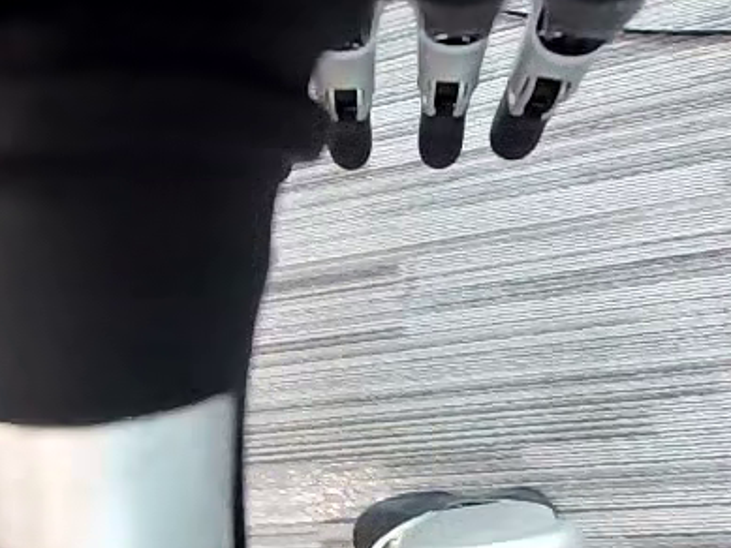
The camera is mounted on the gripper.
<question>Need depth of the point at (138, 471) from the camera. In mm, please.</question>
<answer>About 93 mm from the camera.</answer>
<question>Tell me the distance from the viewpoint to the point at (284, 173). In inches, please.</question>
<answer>Looks like 3.5 in.</answer>
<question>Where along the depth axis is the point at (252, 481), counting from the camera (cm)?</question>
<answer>59.0 cm.</answer>
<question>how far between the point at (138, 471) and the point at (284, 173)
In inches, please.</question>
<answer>I get 2.2 in.</answer>
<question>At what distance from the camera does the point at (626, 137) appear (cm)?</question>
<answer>Roughly 58.5 cm.</answer>
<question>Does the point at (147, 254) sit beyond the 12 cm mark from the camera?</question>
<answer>no</answer>
